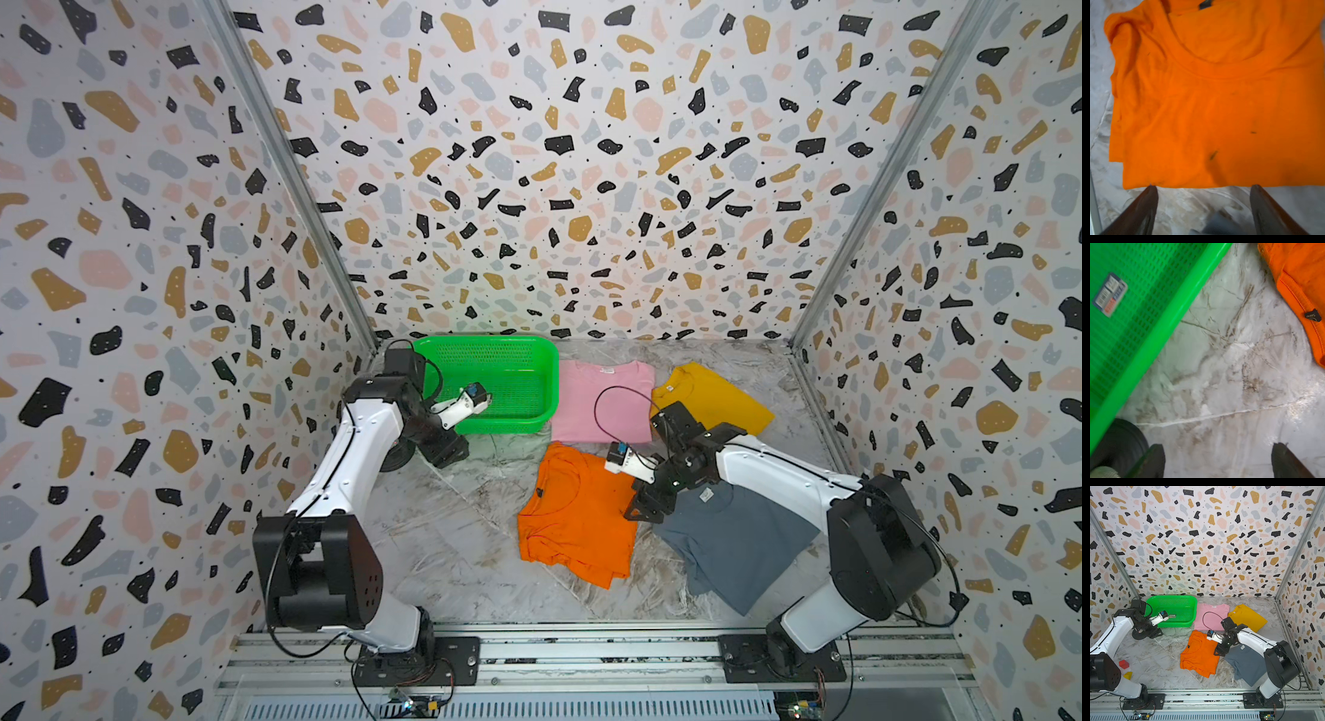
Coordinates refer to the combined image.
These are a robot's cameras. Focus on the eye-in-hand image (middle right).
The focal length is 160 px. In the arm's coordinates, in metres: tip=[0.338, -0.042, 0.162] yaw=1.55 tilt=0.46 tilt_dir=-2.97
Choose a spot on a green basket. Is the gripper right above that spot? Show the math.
Green basket: at (1162, 339)
Where the gripper would land: (1229, 393)
Error right in the picture ≈ -0.060 m
Error up in the picture ≈ 0.068 m
Picture right, in the arm's axes = (cos(yaw), sin(yaw)) = (cos(1.55), sin(1.55)) = (0.021, 1.000)
Picture up, in the arm's axes = (-sin(yaw), cos(yaw)) = (-1.000, 0.021)
Move = error right × picture right + error up × picture up = -0.060 × (0.021, 1.000) + 0.068 × (-1.000, 0.021) = (-0.069, -0.059) m
Target = tip + move = (0.338, -0.042) + (-0.069, -0.059) = (0.269, -0.101) m
Length of the move = √((-0.069)² + (-0.059)²) = 0.091 m
Lined up (within 0.02 m)? 0.091 ≥ 0.02, so no
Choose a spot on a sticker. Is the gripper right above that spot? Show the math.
Sticker: at (1109, 294)
Where the gripper would land: (1229, 393)
Error right in the picture ≈ -0.179 m
Error up in the picture ≈ 0.141 m
Picture right, in the arm's axes = (cos(yaw), sin(yaw)) = (cos(1.55), sin(1.55)) = (0.021, 1.000)
Picture up, in the arm's axes = (-sin(yaw), cos(yaw)) = (-1.000, 0.021)
Move = error right × picture right + error up × picture up = -0.179 × (0.021, 1.000) + 0.141 × (-1.000, 0.021) = (-0.145, -0.176) m
Target = tip + move = (0.338, -0.042) + (-0.145, -0.176) = (0.193, -0.218) m
Length of the move = √((-0.145)² + (-0.176)²) = 0.228 m
Lined up (within 0.02 m)? 0.228 ≥ 0.02, so no
